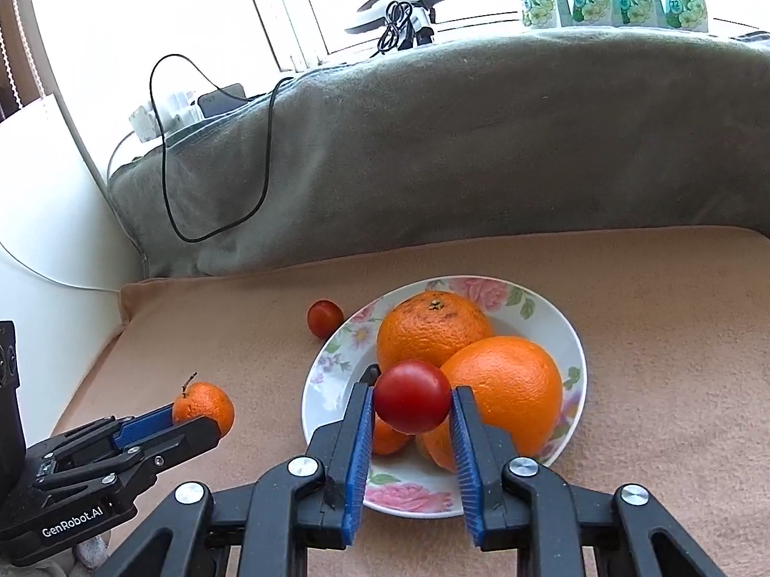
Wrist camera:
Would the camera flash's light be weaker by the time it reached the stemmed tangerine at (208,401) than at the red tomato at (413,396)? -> yes
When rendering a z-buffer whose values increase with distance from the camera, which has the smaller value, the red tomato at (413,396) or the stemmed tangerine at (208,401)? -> the red tomato
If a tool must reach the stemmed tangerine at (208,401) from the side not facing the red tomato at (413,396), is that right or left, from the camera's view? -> left
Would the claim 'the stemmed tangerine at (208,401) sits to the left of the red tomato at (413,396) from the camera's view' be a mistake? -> no
